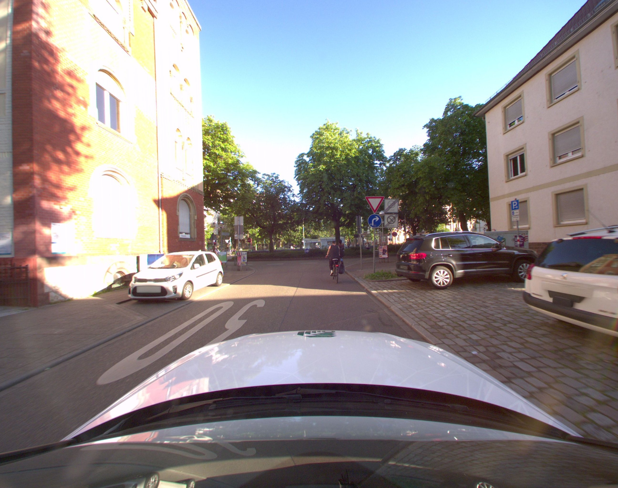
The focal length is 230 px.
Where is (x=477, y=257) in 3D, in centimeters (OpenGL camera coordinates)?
(486, -43, -686)

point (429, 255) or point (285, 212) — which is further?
point (285, 212)

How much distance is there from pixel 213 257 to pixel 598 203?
53.9 ft

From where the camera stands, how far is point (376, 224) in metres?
10.2

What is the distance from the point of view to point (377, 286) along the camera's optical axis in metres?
7.78

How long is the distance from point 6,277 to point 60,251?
1252mm

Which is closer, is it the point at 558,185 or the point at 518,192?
the point at 558,185

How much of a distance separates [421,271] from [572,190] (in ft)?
34.5

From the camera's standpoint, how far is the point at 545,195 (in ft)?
40.0

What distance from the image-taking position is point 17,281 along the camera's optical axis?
6.46 m

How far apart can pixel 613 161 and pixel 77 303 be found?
64.7 ft

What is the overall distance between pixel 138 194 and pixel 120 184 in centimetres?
76

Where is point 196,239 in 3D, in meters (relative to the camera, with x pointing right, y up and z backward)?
(-7.50, 0.20, -14.87)

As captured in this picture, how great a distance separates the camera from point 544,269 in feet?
11.5

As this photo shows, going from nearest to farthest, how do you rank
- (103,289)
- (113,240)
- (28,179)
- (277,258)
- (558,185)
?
(28,179) < (103,289) < (113,240) < (558,185) < (277,258)

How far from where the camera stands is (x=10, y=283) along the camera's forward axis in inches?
254

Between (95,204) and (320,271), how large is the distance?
33.0ft

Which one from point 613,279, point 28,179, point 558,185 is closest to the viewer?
point 613,279

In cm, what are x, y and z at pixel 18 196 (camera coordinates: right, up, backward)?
(-829, 127, -649)

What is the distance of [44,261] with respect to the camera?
658cm

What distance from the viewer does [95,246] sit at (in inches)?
323

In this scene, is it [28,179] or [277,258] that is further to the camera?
[277,258]

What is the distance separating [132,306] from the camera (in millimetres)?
6410
